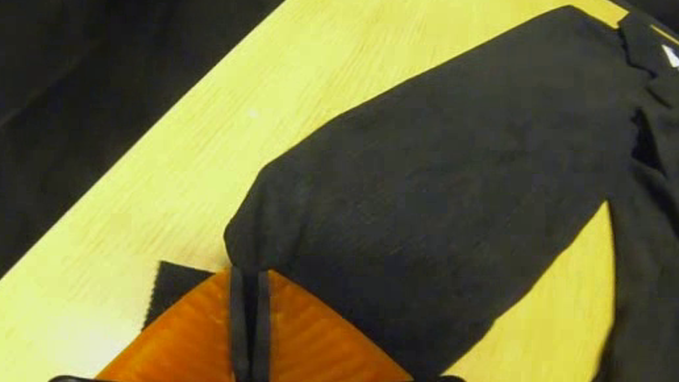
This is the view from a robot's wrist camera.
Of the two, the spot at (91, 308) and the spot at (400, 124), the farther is the spot at (400, 124).
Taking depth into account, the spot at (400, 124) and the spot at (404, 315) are eleven centimetres apart.
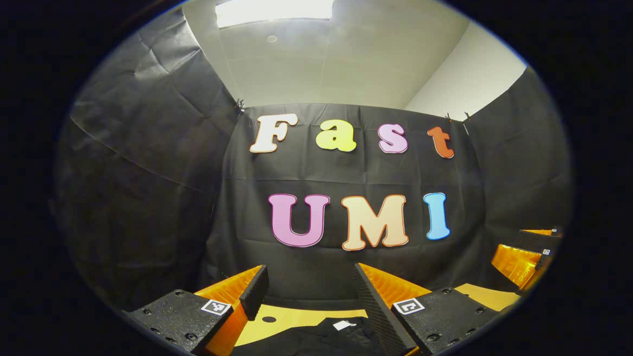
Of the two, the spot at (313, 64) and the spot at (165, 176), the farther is the spot at (313, 64).
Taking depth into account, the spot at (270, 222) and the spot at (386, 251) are fifty-seven centimetres apart.
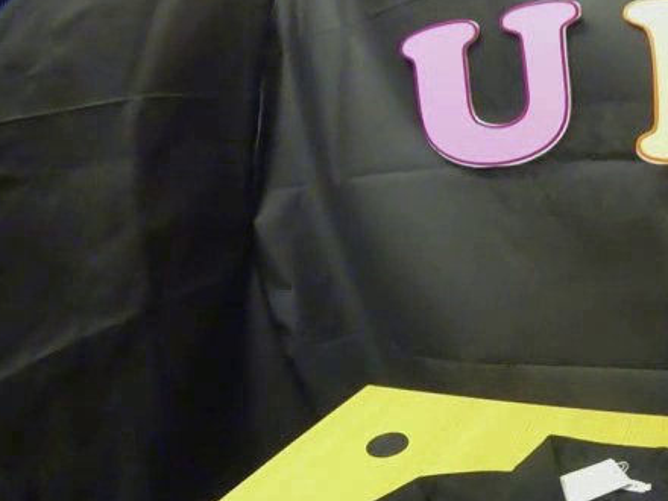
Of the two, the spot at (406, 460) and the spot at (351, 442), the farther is the spot at (351, 442).
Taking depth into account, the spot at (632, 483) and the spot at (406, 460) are twenty-six centimetres apart.
